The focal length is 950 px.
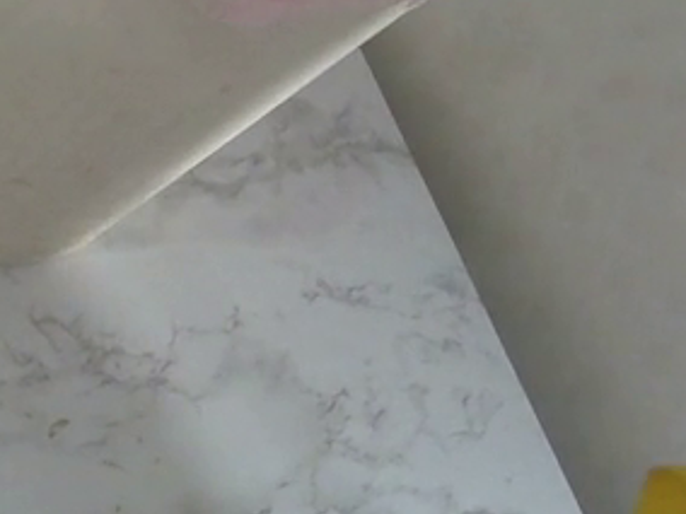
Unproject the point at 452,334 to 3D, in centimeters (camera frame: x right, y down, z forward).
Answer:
(7.9, 5.7, 73.8)

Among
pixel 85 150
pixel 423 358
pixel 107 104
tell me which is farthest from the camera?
pixel 423 358

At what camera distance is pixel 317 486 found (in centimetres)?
56.7

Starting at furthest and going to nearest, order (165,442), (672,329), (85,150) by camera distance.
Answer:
(672,329), (165,442), (85,150)

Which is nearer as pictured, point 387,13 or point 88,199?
point 387,13

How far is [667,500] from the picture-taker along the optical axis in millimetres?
96

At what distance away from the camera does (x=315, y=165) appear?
715mm

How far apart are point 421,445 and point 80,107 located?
1.258ft

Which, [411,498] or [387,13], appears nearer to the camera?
[387,13]

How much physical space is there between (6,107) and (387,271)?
1.332 feet

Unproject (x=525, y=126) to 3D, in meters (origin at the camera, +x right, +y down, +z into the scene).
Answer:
(0.148, -0.110, 0.820)

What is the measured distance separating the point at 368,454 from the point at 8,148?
32.9 centimetres

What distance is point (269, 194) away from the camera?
0.659 meters

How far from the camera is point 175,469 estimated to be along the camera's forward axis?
497 mm

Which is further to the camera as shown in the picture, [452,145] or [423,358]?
[452,145]

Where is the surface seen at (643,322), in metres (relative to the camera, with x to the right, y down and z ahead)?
(0.225, 0.049, 0.774)

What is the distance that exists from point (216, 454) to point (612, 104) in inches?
17.32

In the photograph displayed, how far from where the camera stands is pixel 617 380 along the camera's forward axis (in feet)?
2.591

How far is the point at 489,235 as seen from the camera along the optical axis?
2.752 feet

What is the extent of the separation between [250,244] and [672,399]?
35.6 cm

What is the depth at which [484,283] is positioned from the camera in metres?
0.832

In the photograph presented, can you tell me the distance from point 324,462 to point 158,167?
0.814 feet

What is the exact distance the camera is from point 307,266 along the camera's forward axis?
653 mm
